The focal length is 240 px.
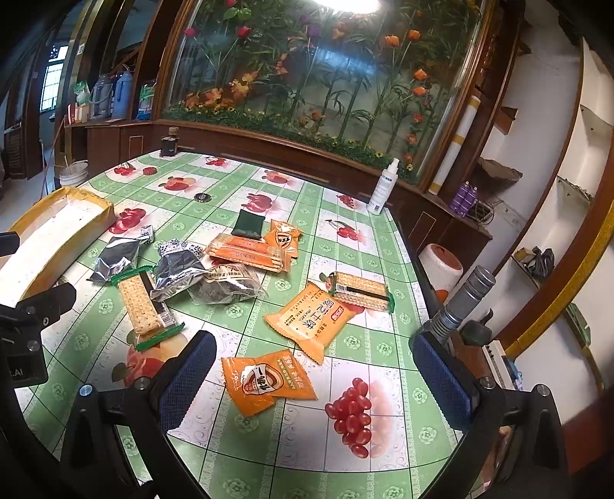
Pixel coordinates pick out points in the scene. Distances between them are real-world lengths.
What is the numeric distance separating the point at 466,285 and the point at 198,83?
163.6 cm

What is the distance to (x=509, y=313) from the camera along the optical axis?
0.944 metres

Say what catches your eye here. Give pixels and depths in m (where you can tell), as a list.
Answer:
- white spray bottle (384, 189): 0.606 m
- grey metal flashlight (461, 303): 0.243 m
- small orange packet (264, 380): 0.200 m
- yellow-rimmed tray (23, 230)
- larger orange pack (311, 319): 0.274 m

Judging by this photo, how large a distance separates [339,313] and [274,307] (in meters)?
0.083

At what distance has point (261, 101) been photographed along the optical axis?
1.108 meters

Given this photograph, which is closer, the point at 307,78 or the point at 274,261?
the point at 274,261

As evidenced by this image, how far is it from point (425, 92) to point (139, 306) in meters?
1.594

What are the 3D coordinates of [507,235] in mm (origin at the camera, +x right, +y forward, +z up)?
(1280, 1156, 193)

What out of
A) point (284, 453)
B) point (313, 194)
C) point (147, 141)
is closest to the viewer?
point (284, 453)

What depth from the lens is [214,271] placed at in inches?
9.82

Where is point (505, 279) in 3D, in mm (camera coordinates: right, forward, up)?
(1042, 967, -80)

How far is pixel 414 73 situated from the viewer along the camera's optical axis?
37.29 inches

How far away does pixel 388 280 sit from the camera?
42.2 cm

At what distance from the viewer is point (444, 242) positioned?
1325mm

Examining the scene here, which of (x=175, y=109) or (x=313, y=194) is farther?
(x=175, y=109)

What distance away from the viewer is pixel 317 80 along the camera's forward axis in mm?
1035

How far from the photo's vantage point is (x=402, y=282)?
1.415 ft

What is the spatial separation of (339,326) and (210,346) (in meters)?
0.201
